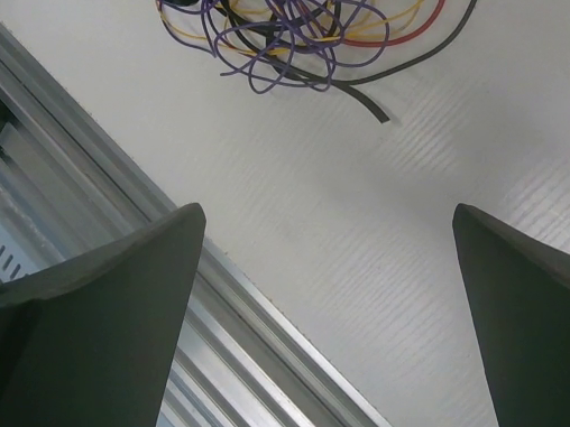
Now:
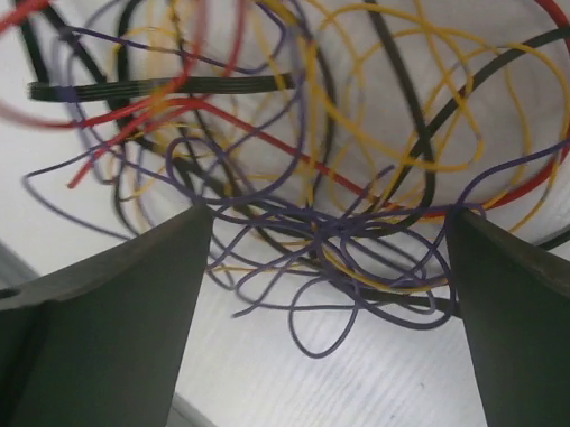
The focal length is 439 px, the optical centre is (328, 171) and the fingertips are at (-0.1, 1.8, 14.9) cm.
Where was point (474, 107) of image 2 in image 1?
out of view
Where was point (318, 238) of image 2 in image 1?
[278, 4]
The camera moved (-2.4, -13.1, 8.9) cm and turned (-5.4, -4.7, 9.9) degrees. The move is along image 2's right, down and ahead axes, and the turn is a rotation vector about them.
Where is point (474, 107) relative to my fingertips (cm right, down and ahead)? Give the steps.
Match in image 1: out of view, so can't triangulate
Estimated depth: about 15.8 cm
Right of the camera = (x - centre x) * depth / focal length = (474 - 328) * 15.8 / 439 = 5.3 cm
Down from the camera = (y - centre y) * depth / focal length = (107 - 171) * 15.8 / 439 = -2.3 cm
Offset = (right, down, depth) - fingertips = (5.3, -2.3, 15.8) - (-0.1, 1.8, 14.9) = (5.4, -4.1, 0.9) cm
Between the fingers? no
